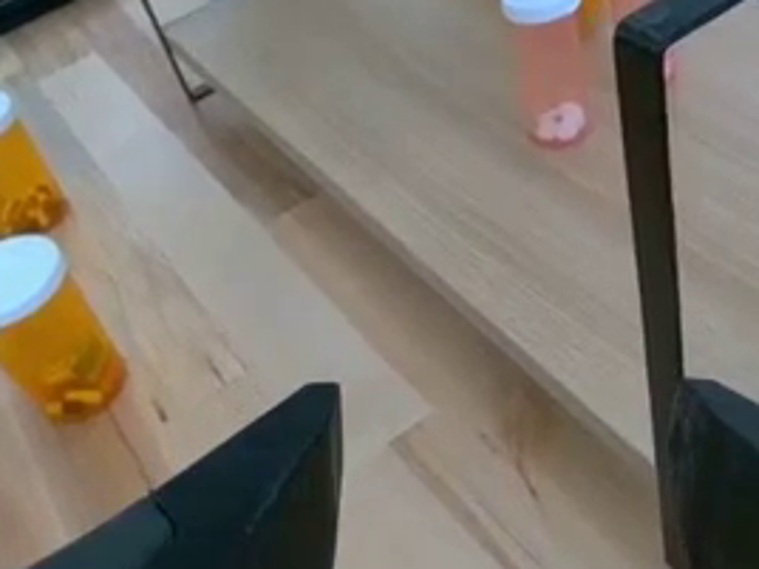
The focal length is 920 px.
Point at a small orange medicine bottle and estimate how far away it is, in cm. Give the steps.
Location: (12, 301)
Edge pixels: (2, 366), (78, 290)
Apparent size = sqrt((78 - 2)^2 + (366 - 290)^2) = 107 px
True size: about 4.0 cm
Distance from the camera = focal length * true size / apparent size = 920 * 4.0 / 107 = 34.4 cm
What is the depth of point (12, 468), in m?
0.36
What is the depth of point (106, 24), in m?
0.66
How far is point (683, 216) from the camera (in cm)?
31.1
